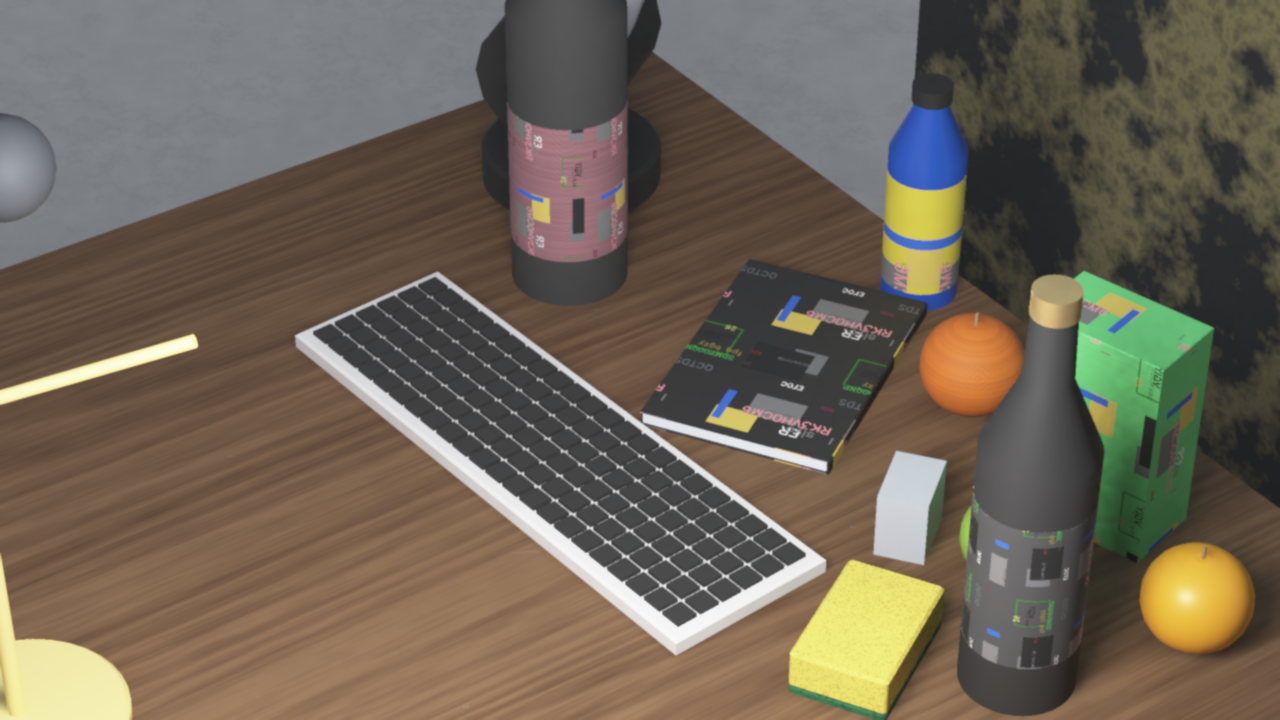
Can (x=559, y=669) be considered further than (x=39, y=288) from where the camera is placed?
No

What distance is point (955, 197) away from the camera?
2132mm

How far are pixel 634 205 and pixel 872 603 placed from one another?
20.72 inches

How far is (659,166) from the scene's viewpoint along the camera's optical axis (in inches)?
90.87

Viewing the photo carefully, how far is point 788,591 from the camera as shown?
6.306ft

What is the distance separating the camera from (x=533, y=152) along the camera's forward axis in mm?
2115

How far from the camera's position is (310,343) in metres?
2.12

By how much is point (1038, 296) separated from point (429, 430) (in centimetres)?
53.2

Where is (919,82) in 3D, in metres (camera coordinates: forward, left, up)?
(2.101, -0.202, 0.200)

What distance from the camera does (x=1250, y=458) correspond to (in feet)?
8.28

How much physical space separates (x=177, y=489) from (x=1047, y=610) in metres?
0.62

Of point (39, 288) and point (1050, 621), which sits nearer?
point (1050, 621)

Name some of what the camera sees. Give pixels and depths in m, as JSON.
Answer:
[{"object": "keyboard", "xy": [562, 461], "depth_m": 2.010}, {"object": "sponge", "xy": [866, 640], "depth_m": 1.837}]

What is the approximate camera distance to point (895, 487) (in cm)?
193.5

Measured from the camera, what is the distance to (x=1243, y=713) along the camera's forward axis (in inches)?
72.19

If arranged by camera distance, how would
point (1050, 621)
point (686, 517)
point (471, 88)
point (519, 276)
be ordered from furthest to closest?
point (471, 88) > point (519, 276) > point (686, 517) > point (1050, 621)

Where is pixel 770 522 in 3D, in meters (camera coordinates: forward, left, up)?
(1.962, -0.088, -0.109)

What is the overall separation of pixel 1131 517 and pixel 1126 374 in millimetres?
111
